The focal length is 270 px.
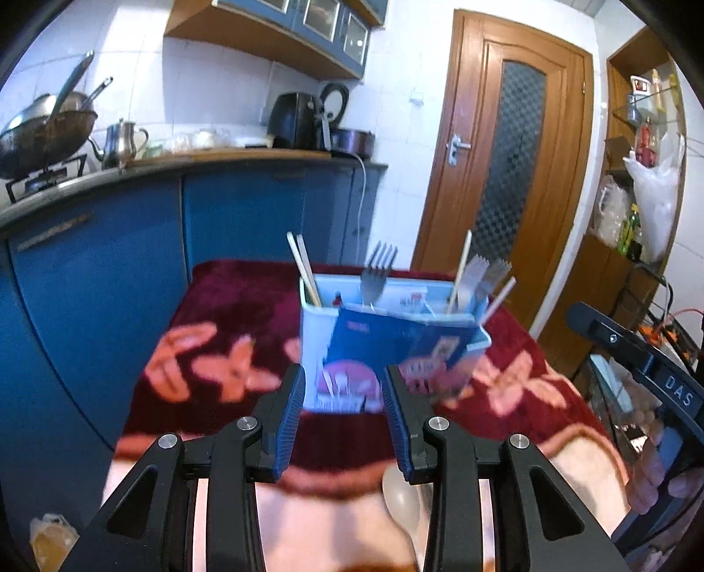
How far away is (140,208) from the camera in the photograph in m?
0.371

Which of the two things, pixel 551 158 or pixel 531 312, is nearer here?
pixel 551 158

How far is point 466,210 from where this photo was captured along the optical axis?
1.313 meters

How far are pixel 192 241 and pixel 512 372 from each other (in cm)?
66.0

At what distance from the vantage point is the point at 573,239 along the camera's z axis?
3.526 ft

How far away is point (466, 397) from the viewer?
0.917 feet

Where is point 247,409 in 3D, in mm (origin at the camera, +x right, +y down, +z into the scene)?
(-92, 101, 228)

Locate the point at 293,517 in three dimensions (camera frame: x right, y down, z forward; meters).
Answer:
(-0.038, 0.158, 0.150)

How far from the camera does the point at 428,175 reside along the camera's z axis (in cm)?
133.9

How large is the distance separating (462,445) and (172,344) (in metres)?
0.320

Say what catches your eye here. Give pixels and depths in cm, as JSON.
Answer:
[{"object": "light-blue utensil holder", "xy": [317, 343], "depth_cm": 20.8}, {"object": "dark red cloth", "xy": [237, 304], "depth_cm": 37.1}, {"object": "fork", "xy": [378, 273], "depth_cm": 24.8}, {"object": "pale spoon", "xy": [401, 497], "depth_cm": 16.7}]

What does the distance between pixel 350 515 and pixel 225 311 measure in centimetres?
29.6

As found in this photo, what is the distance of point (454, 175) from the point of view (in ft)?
4.119

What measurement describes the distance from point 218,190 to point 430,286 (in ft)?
1.695

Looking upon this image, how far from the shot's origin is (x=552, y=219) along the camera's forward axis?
111.0 cm

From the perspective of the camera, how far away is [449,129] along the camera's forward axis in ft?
3.790

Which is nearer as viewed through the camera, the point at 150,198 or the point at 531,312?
the point at 150,198

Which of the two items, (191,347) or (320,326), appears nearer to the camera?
(320,326)
